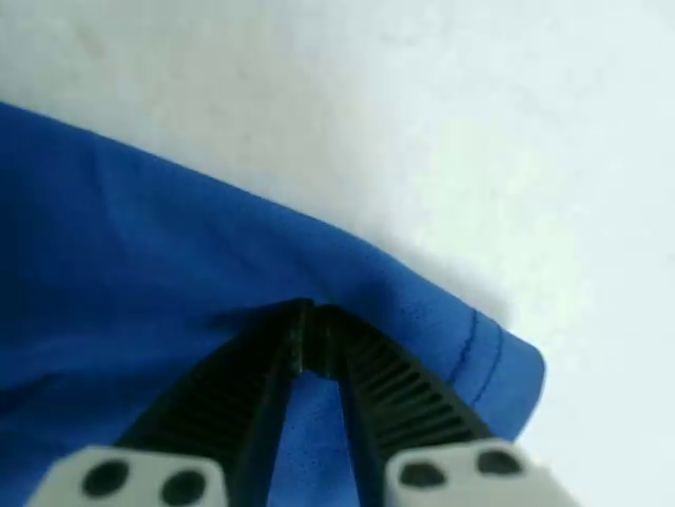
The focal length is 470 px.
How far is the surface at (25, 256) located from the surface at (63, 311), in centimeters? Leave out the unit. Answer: 1.6
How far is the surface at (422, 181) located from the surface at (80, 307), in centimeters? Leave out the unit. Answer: 9.5
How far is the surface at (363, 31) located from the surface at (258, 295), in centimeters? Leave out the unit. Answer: 7.3
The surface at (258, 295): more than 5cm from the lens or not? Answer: yes
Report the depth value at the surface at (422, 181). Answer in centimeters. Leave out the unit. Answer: 13.2
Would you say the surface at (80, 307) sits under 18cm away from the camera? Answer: yes
